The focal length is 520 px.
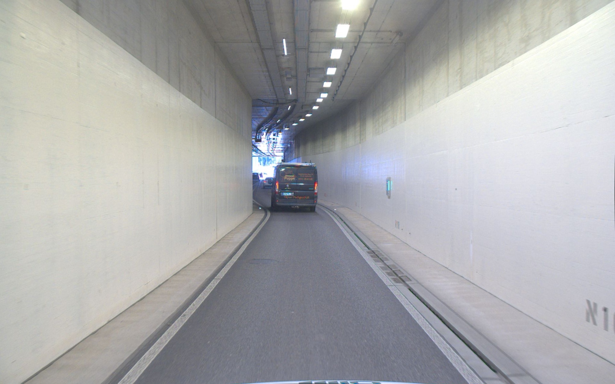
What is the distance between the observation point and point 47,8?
435cm

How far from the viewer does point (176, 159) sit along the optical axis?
28.9 feet

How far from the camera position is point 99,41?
5.37 meters

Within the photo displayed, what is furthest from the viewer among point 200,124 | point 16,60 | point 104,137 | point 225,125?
point 225,125

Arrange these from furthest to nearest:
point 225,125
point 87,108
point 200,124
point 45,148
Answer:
point 225,125
point 200,124
point 87,108
point 45,148

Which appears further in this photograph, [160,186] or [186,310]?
[160,186]

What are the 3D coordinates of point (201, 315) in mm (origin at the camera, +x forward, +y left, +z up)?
(6173, 1321, -1436)

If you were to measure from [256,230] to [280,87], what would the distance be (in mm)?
5392

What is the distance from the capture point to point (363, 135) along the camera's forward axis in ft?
73.4

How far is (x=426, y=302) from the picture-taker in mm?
7158

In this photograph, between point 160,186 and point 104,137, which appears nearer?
point 104,137

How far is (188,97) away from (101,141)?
4461 mm

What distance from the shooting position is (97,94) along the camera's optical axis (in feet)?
17.5

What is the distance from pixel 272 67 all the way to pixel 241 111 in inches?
153

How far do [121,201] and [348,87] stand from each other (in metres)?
14.8

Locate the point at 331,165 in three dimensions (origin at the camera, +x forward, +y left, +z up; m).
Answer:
(32.72, -1.18, 1.40)

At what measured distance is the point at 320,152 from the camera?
36.1m

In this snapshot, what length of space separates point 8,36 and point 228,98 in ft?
38.6

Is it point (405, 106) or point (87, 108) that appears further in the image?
point (405, 106)

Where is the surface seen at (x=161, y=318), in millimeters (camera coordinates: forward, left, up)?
(5861, 1707, -1404)

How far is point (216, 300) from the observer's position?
22.9 feet

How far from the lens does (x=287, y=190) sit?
929 inches

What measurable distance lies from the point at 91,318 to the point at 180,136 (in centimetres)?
452
